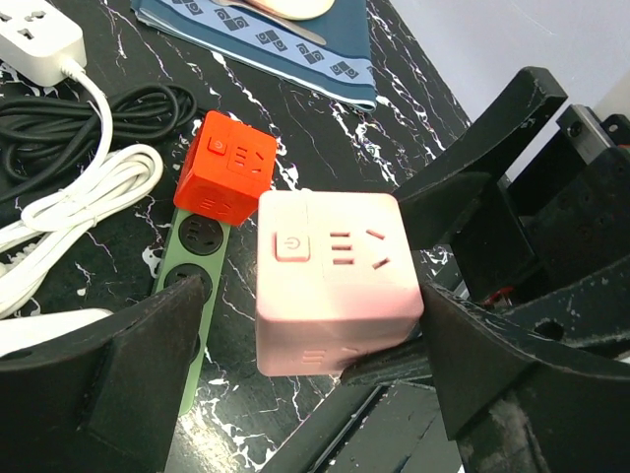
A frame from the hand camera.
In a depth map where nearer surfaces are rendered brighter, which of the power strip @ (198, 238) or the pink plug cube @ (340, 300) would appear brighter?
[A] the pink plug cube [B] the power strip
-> [A] the pink plug cube
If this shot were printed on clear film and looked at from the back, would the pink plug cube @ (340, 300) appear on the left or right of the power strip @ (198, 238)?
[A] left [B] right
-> [A] left
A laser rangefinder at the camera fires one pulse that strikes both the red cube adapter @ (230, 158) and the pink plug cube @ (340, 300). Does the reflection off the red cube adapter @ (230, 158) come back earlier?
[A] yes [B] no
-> [B] no
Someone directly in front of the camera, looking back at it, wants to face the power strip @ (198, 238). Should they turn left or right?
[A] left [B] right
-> [B] right
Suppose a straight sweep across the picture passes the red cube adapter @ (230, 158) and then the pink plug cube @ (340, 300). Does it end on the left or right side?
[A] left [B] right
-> [B] right
